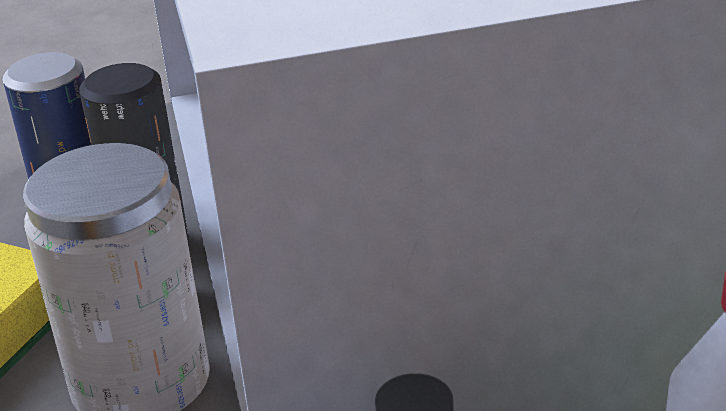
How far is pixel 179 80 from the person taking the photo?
3.224ft

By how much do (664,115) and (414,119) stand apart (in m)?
0.12

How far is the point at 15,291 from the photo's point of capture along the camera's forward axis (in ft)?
2.35

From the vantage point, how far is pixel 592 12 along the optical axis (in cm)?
46.7

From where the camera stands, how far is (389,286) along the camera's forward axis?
518mm

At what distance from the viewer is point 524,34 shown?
0.47 m

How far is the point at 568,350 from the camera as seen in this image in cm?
56.6

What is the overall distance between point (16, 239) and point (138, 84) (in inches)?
7.08

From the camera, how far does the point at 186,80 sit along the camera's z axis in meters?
0.98

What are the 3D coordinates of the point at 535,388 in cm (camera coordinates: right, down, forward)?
(8.6, 9.1, 57.4)

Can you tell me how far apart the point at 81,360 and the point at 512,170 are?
279 mm

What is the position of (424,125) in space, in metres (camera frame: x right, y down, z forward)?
(0.026, -0.033, 0.477)

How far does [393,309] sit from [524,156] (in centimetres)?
9.3

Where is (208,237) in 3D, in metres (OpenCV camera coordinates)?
(-0.109, 0.023, 0.808)

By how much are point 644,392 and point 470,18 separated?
23.9cm

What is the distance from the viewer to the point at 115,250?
593 millimetres

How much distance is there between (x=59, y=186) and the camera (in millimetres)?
610

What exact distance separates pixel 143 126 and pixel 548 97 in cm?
33.8
